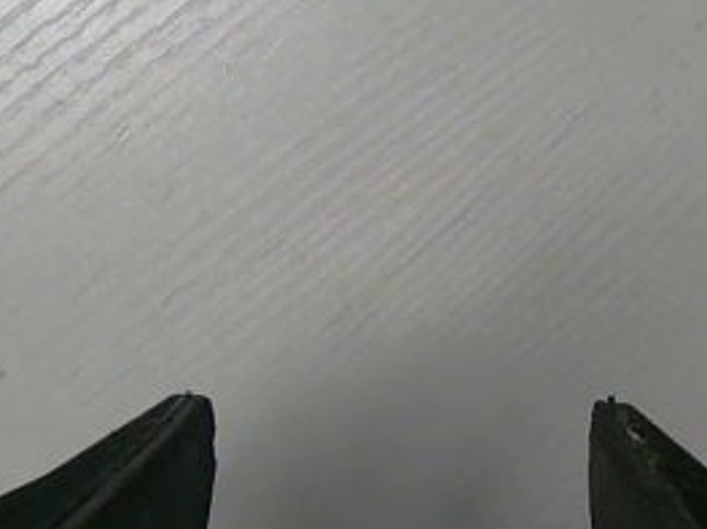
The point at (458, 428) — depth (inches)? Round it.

10 inches.

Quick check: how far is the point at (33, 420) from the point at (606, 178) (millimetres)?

140 millimetres.

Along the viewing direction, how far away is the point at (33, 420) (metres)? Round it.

0.24 metres.

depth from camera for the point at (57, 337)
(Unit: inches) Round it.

9 inches.

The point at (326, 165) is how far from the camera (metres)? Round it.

0.24 metres.

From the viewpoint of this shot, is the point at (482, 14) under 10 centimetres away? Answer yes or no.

No.

